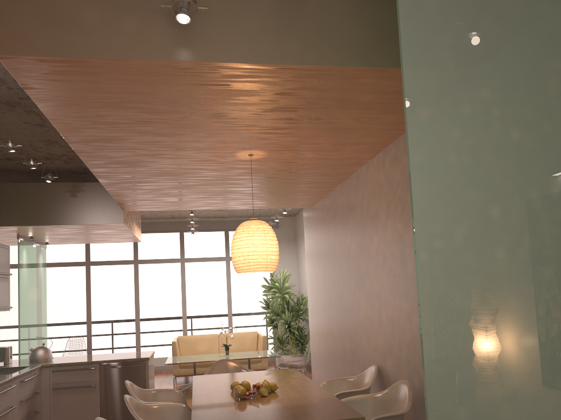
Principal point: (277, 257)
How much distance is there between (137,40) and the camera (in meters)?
2.47

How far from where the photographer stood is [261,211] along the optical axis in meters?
10.6

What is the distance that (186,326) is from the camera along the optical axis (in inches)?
427

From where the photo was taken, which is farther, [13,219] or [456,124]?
[13,219]

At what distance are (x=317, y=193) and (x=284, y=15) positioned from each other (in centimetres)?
343

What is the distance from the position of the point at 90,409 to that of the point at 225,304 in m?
5.58

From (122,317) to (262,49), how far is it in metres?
9.05

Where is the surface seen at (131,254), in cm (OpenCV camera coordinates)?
(-325, -5, 1077)

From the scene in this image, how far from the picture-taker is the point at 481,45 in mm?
1593

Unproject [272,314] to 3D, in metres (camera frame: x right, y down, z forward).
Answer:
(-0.09, 1.18, 9.81)

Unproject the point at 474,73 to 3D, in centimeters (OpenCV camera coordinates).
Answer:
(64, -60, 158)

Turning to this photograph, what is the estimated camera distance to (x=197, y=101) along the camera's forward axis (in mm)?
3012

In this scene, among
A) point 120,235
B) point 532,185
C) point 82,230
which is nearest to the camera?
point 532,185

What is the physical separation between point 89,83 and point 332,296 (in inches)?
157

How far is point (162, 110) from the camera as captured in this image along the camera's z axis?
3134 mm

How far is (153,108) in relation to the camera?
10.1 feet

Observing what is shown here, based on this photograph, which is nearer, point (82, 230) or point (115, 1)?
point (115, 1)

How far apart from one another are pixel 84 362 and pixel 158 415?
6.91ft

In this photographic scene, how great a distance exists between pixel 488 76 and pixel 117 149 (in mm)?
3029

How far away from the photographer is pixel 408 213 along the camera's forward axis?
3791 millimetres

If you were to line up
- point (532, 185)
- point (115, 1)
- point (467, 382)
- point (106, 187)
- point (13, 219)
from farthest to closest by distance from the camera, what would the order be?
1. point (13, 219)
2. point (106, 187)
3. point (115, 1)
4. point (532, 185)
5. point (467, 382)

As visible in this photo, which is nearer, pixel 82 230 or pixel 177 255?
pixel 82 230

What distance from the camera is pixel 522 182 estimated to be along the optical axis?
1.57 m
